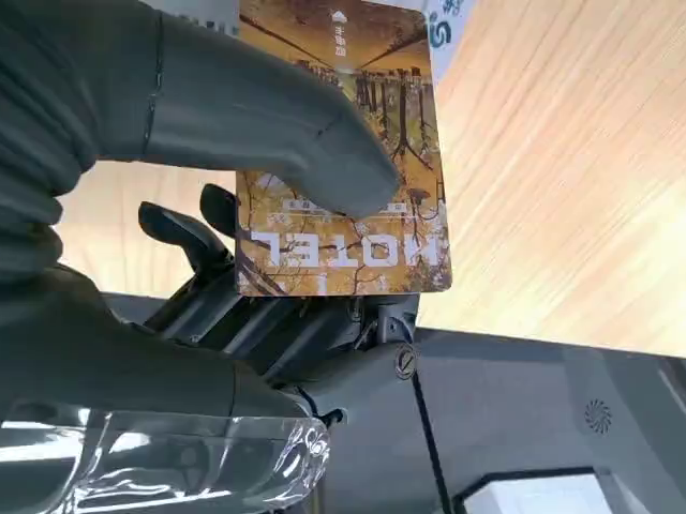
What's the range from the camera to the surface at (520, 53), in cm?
About 20.5 cm from the camera.
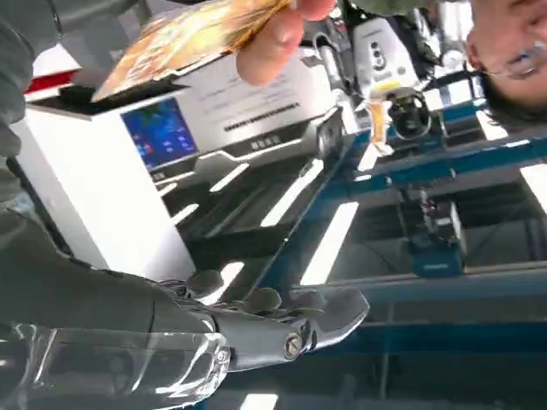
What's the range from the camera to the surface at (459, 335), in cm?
About 202.8 cm from the camera.
